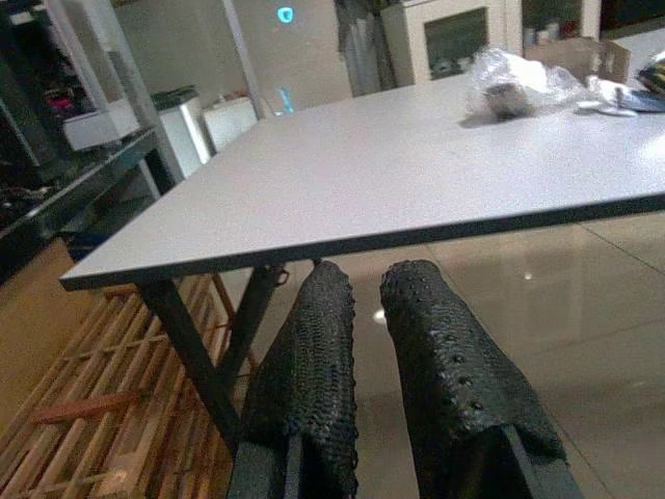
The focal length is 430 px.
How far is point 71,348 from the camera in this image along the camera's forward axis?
2.467ft

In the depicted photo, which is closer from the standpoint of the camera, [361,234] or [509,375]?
[509,375]

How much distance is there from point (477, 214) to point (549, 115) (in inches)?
9.92

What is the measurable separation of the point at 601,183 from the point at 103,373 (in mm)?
697

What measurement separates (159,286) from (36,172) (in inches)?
27.08

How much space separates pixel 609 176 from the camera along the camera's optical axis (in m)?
0.32

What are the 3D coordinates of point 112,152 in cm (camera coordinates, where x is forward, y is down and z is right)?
(116.1, -27.0, -62.4)

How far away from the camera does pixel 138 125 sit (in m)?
1.44

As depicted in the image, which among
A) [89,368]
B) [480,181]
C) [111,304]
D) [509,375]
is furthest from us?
[111,304]

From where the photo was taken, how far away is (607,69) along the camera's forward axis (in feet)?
1.71

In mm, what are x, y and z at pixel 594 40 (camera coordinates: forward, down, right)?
(521, -260, 319)

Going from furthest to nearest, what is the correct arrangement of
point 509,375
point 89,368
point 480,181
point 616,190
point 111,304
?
point 111,304 → point 89,368 → point 480,181 → point 616,190 → point 509,375

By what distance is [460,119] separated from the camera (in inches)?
22.22

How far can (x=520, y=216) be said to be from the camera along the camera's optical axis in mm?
304

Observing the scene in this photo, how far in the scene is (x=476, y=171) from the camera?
0.40 metres

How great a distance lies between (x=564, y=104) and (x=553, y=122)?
0.05 m

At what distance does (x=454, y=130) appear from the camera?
0.52 metres

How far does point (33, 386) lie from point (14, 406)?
0.05 meters

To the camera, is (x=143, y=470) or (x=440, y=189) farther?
(x=143, y=470)

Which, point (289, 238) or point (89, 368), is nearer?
point (289, 238)

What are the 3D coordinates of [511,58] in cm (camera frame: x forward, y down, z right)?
(48.5, -22.1, 20.1)

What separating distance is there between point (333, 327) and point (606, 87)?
1.676ft

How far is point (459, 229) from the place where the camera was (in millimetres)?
317
